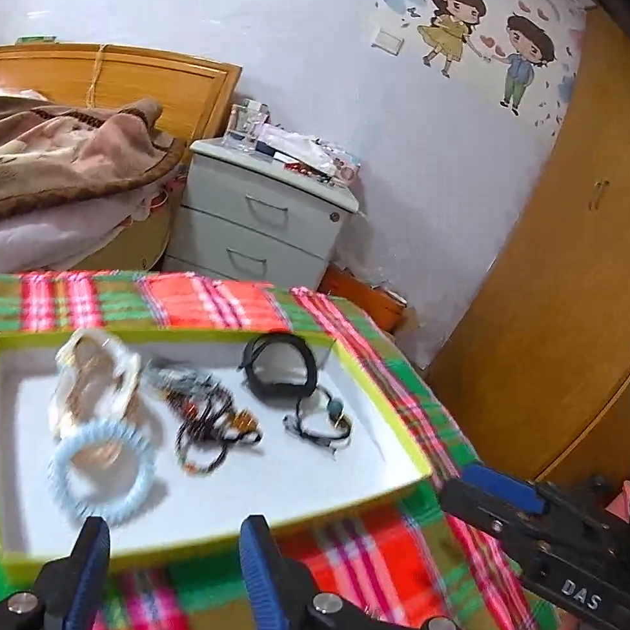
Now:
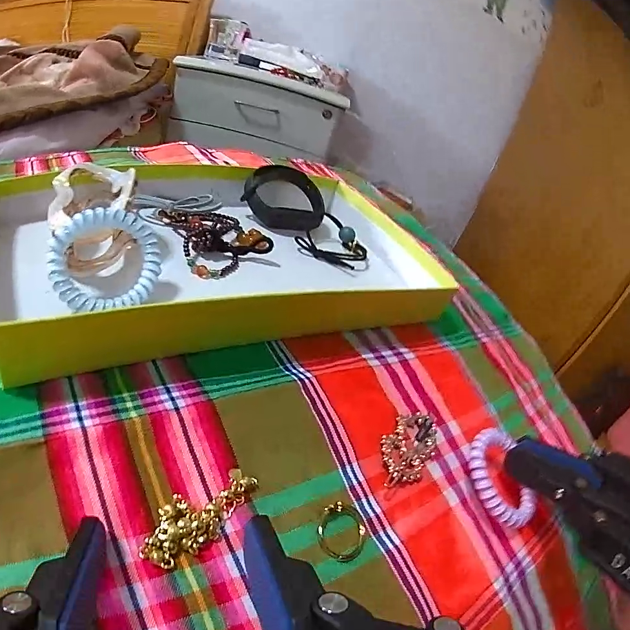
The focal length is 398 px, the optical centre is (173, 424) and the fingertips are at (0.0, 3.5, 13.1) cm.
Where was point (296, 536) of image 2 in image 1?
out of view
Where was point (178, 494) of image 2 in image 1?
out of view
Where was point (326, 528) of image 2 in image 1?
out of view
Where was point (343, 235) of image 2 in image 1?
[331, 407]
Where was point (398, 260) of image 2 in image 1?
[379, 430]
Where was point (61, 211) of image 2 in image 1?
[64, 404]
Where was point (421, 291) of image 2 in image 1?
[395, 488]
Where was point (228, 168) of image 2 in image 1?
[231, 327]
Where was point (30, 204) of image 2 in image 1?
[35, 358]
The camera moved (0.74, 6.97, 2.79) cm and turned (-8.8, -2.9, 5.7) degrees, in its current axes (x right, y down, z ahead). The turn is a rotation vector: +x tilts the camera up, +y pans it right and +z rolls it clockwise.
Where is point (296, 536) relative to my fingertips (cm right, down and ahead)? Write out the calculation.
In image 1: out of view, so can't triangulate
Depth ≈ 13.4 cm
Right of the camera ≈ 4.4 cm
Down from the camera ≈ 4.0 cm
From the fingertips = (right, down, depth) − fingertips = (4.4, 4.0, 13.4) − (0.0, 3.5, 13.1) = (4.4, 0.5, 0.3) cm
Between the fingers? maybe
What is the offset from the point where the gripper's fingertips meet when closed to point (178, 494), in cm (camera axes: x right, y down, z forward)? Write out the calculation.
In image 1: out of view, so can't triangulate
Depth ≈ 13.7 cm
Right of the camera = (x − centre x) × depth ÷ focal length = (178 − 173) × 13.7 ÷ 398 = 0.2 cm
Down from the camera = (y − centre y) × depth ÷ focal length = (494 − 424) × 13.7 ÷ 398 = 2.4 cm
From the fingertips = (right, down, depth) − fingertips = (0.2, 2.4, 13.7) − (0.0, 3.5, 13.1) = (0.2, -1.1, 0.6) cm
Between the fingers? maybe
